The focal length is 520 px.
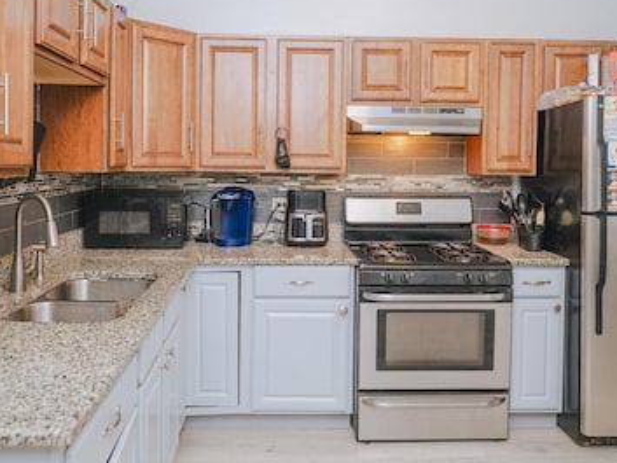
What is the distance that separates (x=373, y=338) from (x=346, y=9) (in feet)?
5.84

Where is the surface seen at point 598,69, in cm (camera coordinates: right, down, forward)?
(149, -84, 266)

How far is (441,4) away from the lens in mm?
2899

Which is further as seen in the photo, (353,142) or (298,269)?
(353,142)

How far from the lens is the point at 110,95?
2201 mm

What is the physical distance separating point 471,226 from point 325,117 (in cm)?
108

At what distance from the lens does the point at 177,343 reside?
7.32 ft

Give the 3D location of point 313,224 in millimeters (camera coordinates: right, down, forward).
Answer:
(27, -47, 2858)

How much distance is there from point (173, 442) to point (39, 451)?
1298 mm

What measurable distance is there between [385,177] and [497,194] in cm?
69

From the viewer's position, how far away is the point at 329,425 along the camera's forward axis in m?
2.74

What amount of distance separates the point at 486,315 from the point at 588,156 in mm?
877

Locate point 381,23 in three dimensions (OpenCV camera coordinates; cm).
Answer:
(42, -119, 288)

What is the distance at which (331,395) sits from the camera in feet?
8.72

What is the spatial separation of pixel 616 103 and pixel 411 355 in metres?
1.49

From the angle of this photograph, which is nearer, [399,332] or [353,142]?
[399,332]

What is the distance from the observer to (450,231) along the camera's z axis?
3.08m

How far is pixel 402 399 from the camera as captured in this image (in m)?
2.60

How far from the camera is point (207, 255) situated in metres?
2.62

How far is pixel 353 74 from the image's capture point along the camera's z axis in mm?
2766

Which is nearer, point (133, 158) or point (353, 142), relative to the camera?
point (133, 158)
